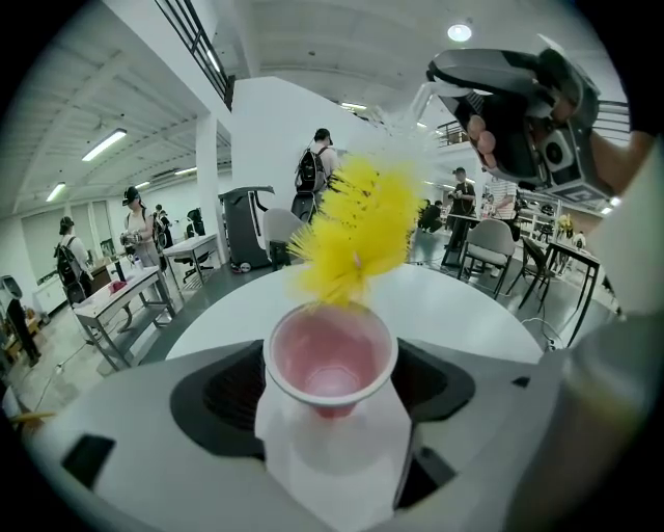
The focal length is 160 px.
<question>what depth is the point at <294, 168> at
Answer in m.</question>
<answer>2.65 meters.</answer>
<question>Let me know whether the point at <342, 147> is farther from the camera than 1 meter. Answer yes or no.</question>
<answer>yes</answer>
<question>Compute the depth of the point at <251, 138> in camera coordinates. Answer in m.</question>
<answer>2.30 meters, roughly.</answer>
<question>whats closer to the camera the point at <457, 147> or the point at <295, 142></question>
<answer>Should be the point at <295, 142>.</answer>
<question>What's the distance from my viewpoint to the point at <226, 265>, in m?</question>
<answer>About 2.20 meters.</answer>
